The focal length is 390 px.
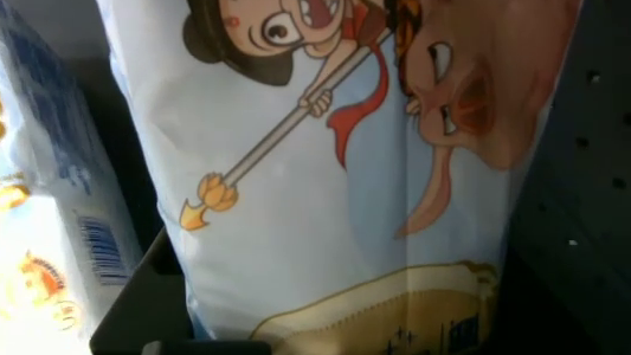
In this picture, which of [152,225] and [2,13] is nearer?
[2,13]

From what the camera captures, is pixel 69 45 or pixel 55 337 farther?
pixel 69 45

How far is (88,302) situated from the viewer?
12.2cm

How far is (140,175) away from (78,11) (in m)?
0.137

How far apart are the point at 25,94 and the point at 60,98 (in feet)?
0.091

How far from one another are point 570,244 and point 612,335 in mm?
63

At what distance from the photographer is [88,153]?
17.2 centimetres

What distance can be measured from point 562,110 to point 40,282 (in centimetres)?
24.6

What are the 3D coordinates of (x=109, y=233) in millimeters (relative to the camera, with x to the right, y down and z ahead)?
(-84, 23, 152)

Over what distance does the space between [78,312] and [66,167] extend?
59 millimetres

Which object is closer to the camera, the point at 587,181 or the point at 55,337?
the point at 55,337

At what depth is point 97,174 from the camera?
16.8 centimetres

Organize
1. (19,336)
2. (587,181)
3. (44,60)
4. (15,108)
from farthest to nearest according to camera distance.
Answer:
(587,181), (44,60), (15,108), (19,336)

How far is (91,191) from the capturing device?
6.01 inches

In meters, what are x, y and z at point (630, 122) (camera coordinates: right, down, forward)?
(0.148, -0.026, 0.192)

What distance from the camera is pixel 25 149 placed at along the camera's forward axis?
134 millimetres

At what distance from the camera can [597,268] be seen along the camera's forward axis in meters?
0.237

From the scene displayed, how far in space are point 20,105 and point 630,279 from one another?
31.0cm

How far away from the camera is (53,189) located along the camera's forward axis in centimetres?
13.4

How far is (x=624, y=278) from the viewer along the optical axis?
227 mm

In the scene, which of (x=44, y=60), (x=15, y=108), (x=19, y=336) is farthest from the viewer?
(x=44, y=60)

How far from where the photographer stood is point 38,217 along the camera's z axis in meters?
0.126

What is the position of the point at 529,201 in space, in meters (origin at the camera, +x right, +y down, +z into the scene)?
(0.133, 0.015, 0.251)
